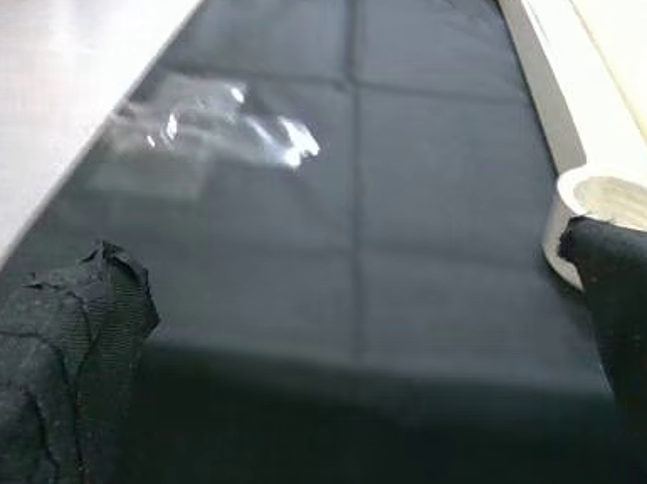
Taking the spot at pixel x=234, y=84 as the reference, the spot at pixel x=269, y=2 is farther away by 160 mm.
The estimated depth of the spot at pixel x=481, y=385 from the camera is 269 mm.
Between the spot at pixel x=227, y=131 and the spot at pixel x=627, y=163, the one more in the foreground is the spot at pixel x=627, y=163.
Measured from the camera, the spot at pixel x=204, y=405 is 276 mm away.
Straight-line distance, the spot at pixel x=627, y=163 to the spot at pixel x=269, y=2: 396 mm.
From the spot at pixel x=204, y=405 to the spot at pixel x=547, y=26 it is 423 mm.
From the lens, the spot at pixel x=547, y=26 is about 538 mm away.
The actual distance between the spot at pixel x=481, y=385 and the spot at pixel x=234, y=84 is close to 293 mm.
